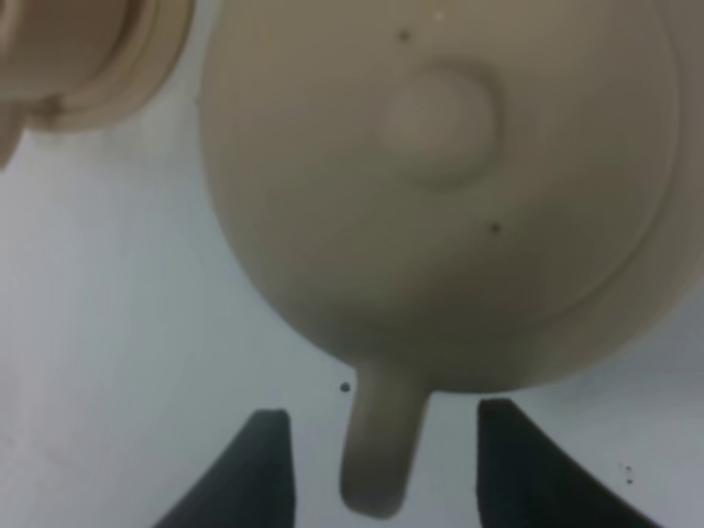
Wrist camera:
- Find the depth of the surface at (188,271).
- about 0.166 m
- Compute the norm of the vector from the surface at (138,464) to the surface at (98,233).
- about 0.064 m
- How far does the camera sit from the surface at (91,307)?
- about 0.175 m
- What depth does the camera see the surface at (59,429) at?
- about 0.185 m
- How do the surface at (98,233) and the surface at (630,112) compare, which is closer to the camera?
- the surface at (630,112)
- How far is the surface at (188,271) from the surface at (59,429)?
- about 0.062 m
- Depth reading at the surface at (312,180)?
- about 0.144 m
